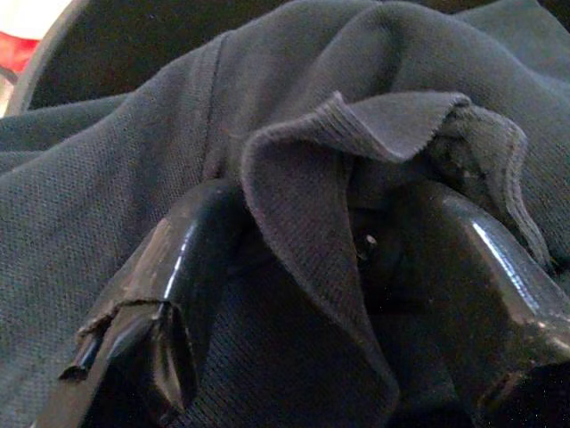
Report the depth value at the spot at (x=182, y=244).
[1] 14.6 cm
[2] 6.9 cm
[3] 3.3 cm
[2]
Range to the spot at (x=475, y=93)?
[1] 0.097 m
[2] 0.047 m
[1]
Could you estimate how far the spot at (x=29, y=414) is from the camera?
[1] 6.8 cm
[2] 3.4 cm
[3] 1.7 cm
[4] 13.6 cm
[1]
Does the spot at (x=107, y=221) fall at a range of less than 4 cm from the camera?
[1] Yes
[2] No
[2]
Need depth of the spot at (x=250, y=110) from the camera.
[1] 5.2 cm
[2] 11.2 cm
[2]
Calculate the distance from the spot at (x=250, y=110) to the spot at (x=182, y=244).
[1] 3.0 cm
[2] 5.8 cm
[2]
